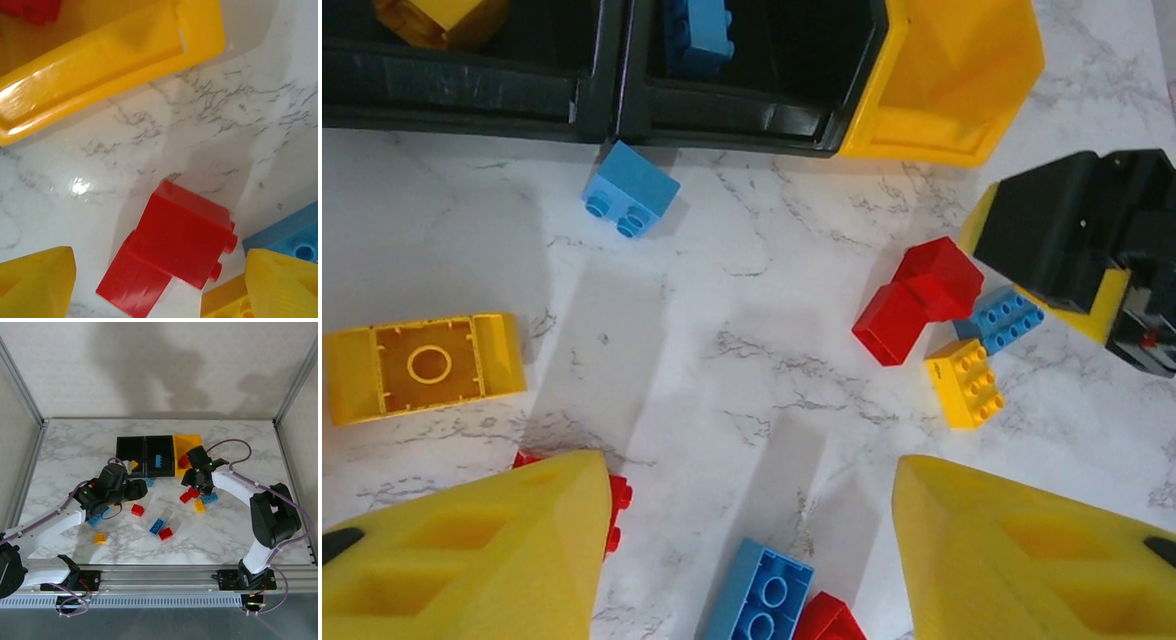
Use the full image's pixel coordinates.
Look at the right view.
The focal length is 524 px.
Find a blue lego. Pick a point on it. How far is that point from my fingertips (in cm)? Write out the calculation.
Where the fingertips would meet: at (752, 480), depth ≈ 9.5 cm
Blue lego: at (757, 594), depth ≈ 22.8 cm
Ahead = object depth − fingertip depth = 22.8 − 9.5 = 13.3 cm
Right of the fingertips ≈ 0.4 cm
Down from the fingertips ≈ 9.2 cm
Distance = √(ahead² + right² + down²) = √(13.3² + 0.4² + 9.2²) = 16.2 cm
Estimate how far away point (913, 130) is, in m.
0.289
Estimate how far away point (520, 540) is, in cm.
6.3
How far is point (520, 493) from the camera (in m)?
0.074
